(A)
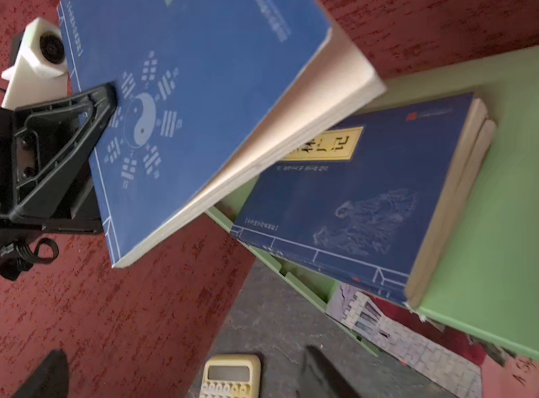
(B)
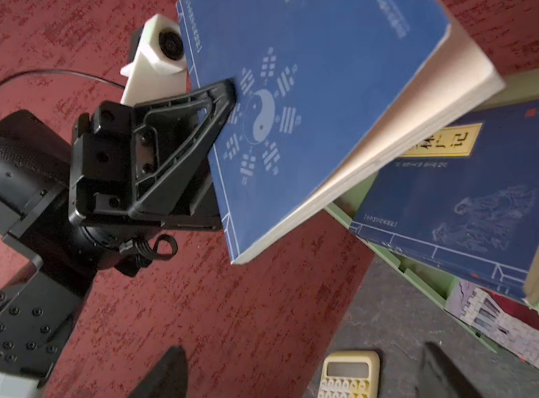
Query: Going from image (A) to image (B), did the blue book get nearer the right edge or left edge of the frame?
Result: Right edge.
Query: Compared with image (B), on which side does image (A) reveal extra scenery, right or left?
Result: Right.
